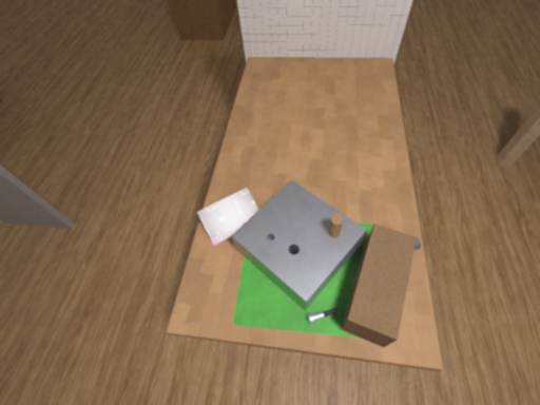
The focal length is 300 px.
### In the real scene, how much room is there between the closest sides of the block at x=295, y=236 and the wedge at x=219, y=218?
about 0.01 m

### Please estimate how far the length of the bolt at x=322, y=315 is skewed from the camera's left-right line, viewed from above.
about 15 deg

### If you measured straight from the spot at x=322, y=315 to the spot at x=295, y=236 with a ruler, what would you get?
about 0.16 m

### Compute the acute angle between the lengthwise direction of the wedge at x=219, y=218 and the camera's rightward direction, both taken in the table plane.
about 30 deg

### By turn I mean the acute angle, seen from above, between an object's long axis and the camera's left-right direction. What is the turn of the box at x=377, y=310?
about 67 deg

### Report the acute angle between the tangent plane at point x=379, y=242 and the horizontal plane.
about 0 deg

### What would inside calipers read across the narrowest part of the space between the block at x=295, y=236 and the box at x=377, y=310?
about 0.01 m

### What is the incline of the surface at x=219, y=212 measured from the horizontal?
about 31 deg

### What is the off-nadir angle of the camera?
about 34 deg

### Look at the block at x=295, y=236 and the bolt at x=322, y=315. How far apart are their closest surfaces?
about 0.01 m

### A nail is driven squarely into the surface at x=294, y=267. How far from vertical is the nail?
about 0 deg

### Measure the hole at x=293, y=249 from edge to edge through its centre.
about 0.02 m

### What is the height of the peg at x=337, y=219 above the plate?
about 0.06 m

